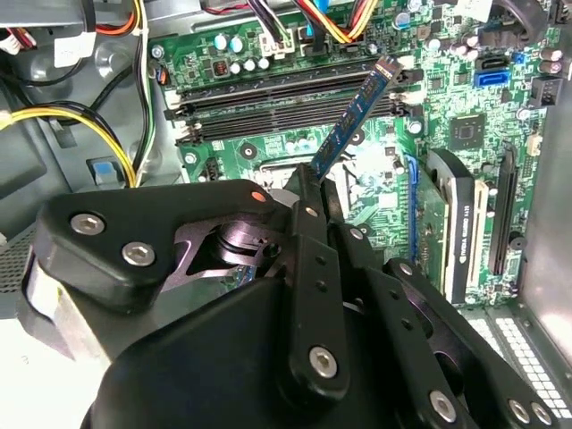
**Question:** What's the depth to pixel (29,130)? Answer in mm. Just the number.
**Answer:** 261

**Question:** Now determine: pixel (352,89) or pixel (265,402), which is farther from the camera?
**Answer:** pixel (352,89)

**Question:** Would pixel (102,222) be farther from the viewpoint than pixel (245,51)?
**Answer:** no

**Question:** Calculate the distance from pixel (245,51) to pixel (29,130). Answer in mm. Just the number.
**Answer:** 177

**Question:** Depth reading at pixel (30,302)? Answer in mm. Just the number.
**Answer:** 80

